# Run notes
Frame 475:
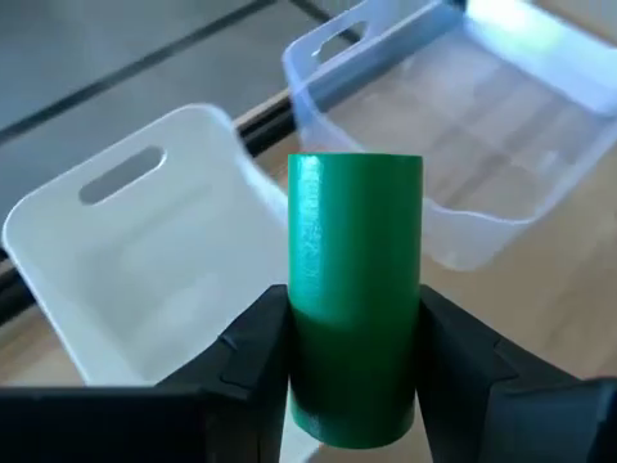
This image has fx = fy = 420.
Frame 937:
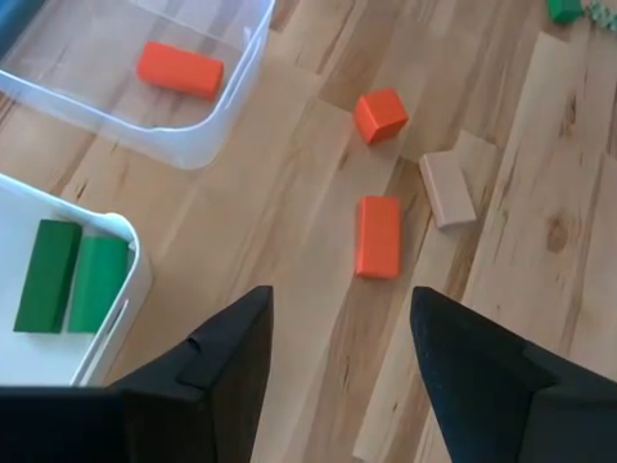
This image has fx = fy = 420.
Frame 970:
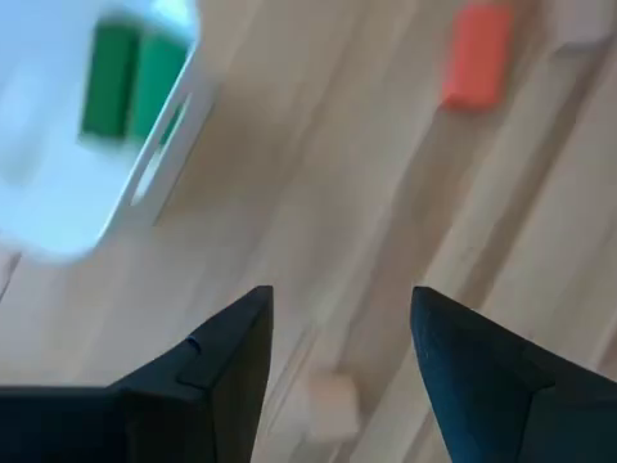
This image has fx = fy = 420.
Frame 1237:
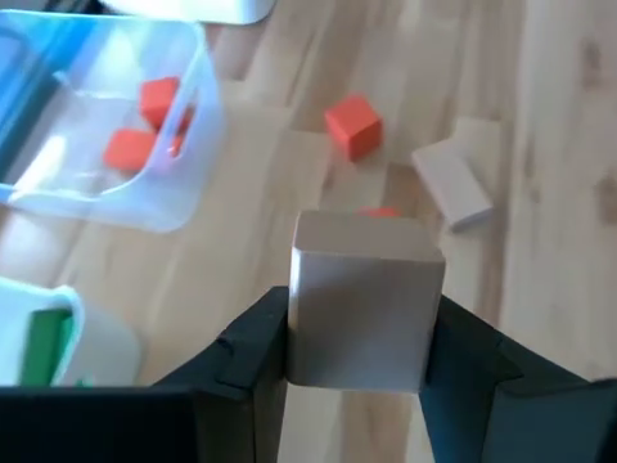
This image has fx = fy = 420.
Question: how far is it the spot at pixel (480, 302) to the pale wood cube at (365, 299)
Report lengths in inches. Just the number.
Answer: 8.0

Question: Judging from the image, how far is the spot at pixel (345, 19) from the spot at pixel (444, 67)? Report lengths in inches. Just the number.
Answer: 4.0

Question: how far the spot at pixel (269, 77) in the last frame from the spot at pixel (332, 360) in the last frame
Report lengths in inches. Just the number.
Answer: 12.5

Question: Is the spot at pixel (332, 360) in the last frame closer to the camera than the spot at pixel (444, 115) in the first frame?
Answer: Yes.

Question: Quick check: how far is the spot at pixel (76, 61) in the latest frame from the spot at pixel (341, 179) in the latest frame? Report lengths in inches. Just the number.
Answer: 10.7

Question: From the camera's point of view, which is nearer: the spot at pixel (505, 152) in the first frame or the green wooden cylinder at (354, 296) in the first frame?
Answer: green wooden cylinder at (354, 296) in the first frame

